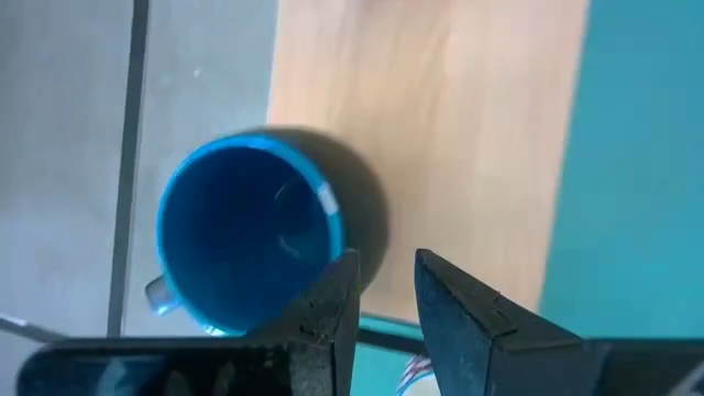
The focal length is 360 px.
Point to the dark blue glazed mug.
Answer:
[253,230]

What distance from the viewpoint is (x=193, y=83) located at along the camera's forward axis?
106.2 cm

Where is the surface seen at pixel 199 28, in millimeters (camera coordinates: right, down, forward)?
(-461, -516, 1047)

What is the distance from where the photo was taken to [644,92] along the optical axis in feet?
0.64

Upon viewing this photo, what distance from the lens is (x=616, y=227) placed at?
0.661ft

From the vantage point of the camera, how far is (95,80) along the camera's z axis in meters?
1.16

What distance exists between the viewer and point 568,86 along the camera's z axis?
202mm

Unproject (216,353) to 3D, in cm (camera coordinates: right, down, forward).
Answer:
(-1.4, 1.5, 3.5)

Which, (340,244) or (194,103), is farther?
(194,103)

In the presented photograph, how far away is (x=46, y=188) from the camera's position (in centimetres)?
124.6

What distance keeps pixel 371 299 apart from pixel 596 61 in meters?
0.19

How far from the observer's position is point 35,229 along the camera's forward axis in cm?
127.2

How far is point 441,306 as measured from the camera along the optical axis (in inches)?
3.17

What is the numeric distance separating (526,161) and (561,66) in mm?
57

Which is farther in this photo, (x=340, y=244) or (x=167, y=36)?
(x=167, y=36)

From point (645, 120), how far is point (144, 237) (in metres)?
1.28

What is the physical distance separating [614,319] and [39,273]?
1.70 metres

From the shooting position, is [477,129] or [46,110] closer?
[477,129]
